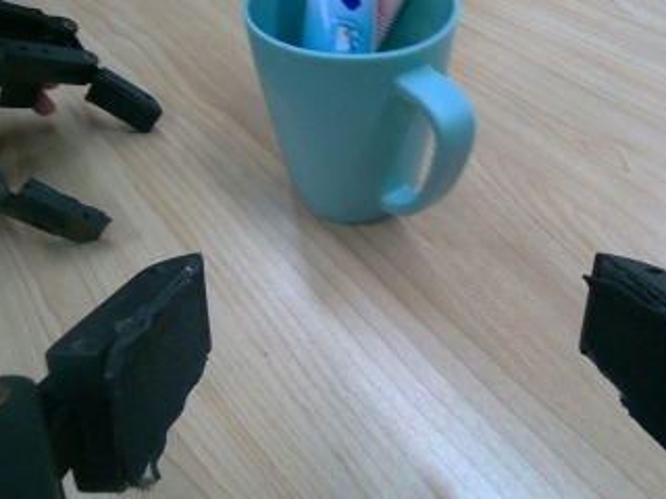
Out of the spot at pixel x=359, y=246 and the mug located at x=352, y=115, which is closer in? Answer: The mug located at x=352, y=115.
From this vantage point, how far off is the spot at pixel x=159, y=431? A rough figure will do. Answer: Roughly 74 millimeters.
From where this photo was taken, how far away is the spot at pixel x=94, y=346? A rough figure will do. Answer: Roughly 62 millimeters.
How far does the camera sit from the spot at pixel x=184, y=342? A rough figure will do. Answer: Roughly 82 millimeters.
Could you estimate how far the spot at pixel x=19, y=125 is from the camera? A rough figure will do. Answer: Roughly 305 millimeters.
depth check: the spot at pixel x=223, y=479 vs the spot at pixel x=525, y=63, which is farther Answer: The spot at pixel x=525, y=63.
